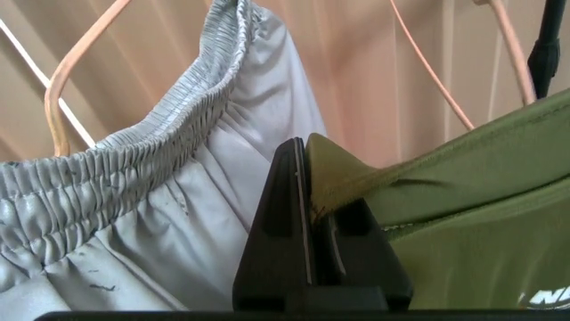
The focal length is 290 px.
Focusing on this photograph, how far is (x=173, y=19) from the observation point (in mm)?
406

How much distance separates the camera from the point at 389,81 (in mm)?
598

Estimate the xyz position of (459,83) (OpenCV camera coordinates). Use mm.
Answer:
(407, -176, 661)

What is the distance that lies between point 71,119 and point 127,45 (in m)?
0.135

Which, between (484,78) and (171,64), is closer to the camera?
(171,64)

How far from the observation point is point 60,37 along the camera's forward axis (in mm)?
371

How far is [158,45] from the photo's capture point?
0.411m

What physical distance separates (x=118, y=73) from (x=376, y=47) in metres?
0.448

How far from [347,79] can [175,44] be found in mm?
315

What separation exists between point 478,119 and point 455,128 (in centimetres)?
7.6

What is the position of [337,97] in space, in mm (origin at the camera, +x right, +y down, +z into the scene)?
(106, -122, 566)

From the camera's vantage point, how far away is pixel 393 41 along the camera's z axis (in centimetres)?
56.0

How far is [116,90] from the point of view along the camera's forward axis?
1.351 ft

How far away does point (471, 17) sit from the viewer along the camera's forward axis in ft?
1.945

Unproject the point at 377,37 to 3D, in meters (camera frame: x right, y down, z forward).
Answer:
(0.178, -0.231, 0.545)

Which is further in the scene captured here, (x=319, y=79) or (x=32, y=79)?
(x=319, y=79)

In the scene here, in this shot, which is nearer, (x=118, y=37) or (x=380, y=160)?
(x=118, y=37)

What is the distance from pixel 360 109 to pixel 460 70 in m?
0.263

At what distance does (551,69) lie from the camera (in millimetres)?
390

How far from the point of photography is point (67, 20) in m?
0.369

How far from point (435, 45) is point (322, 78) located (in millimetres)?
264
